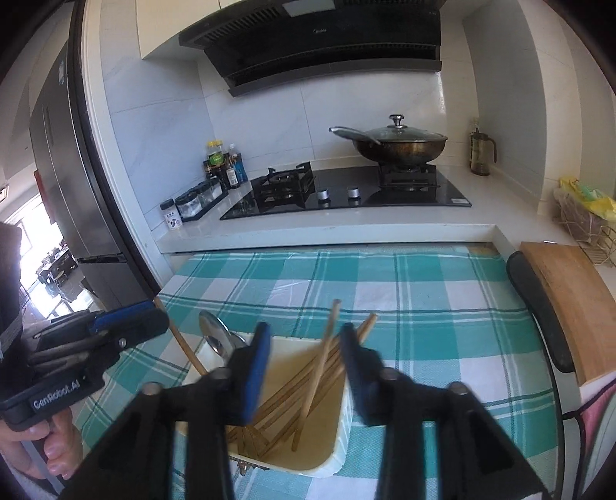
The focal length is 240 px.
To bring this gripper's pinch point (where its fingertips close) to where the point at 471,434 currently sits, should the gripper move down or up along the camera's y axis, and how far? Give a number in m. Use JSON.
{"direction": "down", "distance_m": 0.017}

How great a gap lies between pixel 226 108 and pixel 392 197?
0.88m

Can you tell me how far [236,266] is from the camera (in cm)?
58.2

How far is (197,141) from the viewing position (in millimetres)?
884

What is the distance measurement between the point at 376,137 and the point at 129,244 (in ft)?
2.81

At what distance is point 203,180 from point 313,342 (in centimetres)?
98.3

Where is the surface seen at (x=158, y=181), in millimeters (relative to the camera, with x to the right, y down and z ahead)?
(-529, -308, 706)

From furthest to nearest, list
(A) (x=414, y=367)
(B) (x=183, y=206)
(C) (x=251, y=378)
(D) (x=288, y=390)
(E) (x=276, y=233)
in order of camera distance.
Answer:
(B) (x=183, y=206) → (E) (x=276, y=233) → (A) (x=414, y=367) → (D) (x=288, y=390) → (C) (x=251, y=378)

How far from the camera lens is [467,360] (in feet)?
0.87

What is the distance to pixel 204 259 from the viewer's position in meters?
0.64

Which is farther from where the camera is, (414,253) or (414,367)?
(414,253)

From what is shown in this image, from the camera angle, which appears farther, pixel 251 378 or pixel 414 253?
pixel 414 253

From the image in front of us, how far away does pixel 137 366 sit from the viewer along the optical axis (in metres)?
0.36

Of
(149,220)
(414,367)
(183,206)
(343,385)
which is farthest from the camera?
(183,206)

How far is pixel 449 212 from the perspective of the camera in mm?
493

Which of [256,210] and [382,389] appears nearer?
[382,389]

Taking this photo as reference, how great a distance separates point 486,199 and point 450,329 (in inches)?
18.44

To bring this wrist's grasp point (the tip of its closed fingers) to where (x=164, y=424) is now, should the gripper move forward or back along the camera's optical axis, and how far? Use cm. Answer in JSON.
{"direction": "back", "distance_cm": 7.4}

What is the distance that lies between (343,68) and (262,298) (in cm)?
85.8

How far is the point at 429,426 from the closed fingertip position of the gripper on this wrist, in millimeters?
235

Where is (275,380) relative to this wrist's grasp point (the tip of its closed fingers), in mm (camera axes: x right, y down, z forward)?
(-35, 99, 127)

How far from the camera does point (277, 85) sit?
0.80 m

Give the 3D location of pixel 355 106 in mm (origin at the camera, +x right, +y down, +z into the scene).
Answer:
(216, -663, 804)

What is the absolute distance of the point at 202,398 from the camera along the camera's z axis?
0.199 feet

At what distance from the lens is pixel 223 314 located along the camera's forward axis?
0.45m

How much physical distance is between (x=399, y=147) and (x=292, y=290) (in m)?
0.47

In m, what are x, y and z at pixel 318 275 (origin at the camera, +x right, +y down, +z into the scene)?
(0.030, 0.019, 0.494)
